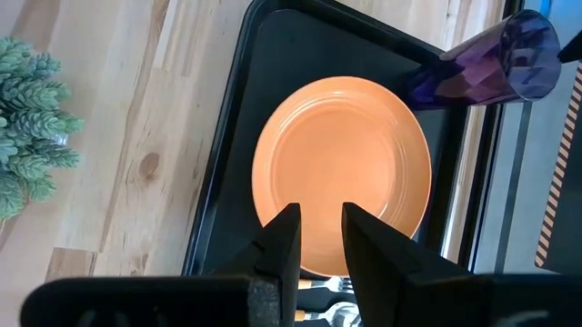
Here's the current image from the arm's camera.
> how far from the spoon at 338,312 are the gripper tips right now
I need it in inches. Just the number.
13.4
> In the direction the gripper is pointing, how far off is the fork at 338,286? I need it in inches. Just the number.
8.7
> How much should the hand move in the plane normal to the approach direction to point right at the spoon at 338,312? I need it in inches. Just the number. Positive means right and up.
(1.8, -10.6)
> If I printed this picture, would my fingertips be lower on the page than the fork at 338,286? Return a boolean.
False
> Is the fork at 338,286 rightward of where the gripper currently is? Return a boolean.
True
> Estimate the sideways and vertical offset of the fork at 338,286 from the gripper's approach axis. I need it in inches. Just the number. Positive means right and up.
(1.8, -9.5)
